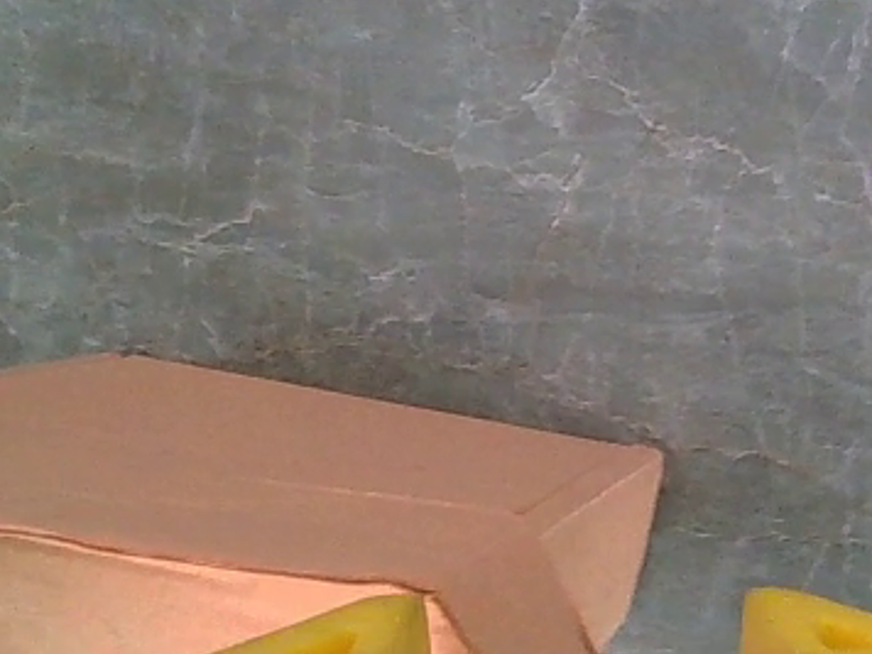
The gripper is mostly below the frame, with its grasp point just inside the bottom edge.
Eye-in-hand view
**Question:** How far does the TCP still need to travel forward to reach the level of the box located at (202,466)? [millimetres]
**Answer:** About 60 mm

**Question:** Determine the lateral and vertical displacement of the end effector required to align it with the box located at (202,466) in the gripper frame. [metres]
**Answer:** 0.063 m left, 0.026 m down

